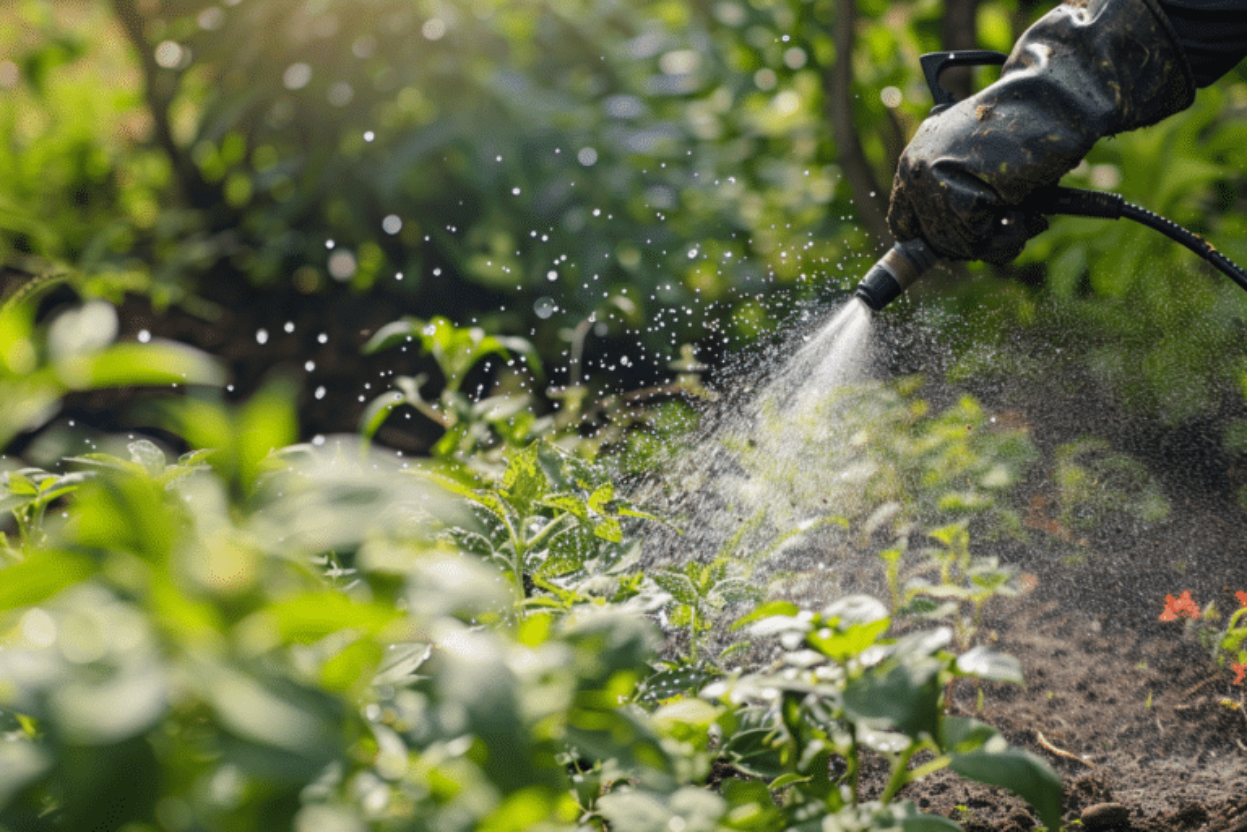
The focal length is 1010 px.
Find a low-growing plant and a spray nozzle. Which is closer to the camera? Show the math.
Low-growing plant: at (547, 525), depth ≈ 54.3 cm
Spray nozzle: at (895, 273), depth ≈ 70.1 cm
Compare the depths: 54.3 < 70.1
Closer to the camera: low-growing plant
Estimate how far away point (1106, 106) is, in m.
0.68
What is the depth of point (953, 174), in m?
0.67
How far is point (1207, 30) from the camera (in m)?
0.67
